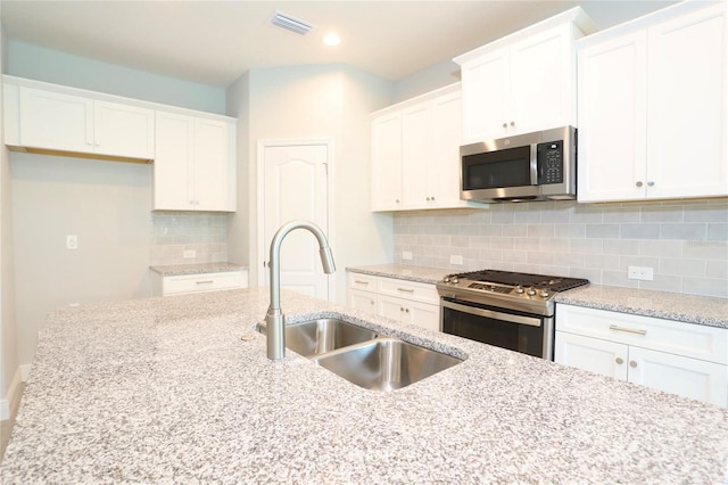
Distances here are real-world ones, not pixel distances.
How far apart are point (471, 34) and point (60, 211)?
3.71 metres

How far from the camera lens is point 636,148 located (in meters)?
2.00

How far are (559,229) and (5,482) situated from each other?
2845 millimetres

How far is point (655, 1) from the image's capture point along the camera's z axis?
2199 mm

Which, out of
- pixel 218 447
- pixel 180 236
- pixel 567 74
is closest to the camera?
pixel 218 447

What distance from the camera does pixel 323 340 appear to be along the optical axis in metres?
1.64

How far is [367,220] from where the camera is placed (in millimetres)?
3691

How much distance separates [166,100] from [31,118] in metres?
1.14

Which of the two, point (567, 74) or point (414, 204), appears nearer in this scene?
point (567, 74)

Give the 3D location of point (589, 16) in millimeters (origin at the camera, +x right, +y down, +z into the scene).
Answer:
(1490, -1490, 2471)

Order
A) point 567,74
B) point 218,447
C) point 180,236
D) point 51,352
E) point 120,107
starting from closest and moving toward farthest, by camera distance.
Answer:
point 218,447
point 51,352
point 567,74
point 120,107
point 180,236

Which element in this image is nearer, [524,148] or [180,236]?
[524,148]

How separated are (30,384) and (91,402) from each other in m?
0.23

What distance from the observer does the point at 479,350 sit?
115 centimetres

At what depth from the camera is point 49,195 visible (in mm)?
3166

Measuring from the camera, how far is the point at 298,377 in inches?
37.0

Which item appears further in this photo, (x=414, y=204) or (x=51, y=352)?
(x=414, y=204)

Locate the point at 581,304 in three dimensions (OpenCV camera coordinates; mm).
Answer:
(1133, 323, 1948)

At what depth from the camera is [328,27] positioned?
2.80 m

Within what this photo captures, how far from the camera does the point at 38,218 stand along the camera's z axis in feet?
10.3

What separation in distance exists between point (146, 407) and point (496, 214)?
2.76 m

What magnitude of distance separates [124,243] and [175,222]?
48cm

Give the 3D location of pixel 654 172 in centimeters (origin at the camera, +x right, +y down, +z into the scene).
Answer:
(151, -36, 194)
